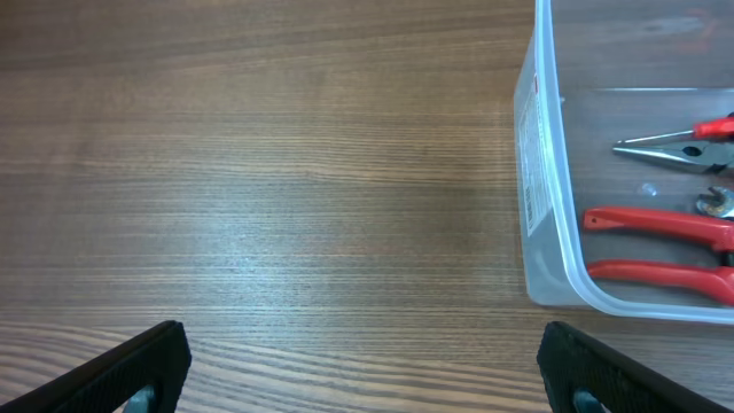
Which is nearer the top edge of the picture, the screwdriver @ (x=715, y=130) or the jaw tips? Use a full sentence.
The screwdriver @ (x=715, y=130) is nearer the top of the picture than the jaw tips.
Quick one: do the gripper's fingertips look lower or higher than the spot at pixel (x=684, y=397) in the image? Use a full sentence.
The gripper's fingertips are higher in the image.
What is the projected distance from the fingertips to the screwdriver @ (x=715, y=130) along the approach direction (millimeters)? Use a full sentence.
In the pointing direction, the distance still to close between the jaws and the screwdriver @ (x=715, y=130) is 177 mm.
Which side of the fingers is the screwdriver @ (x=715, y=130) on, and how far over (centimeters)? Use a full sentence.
Taken left-right from the claw, the screwdriver @ (x=715, y=130) is located 23.5 cm right.
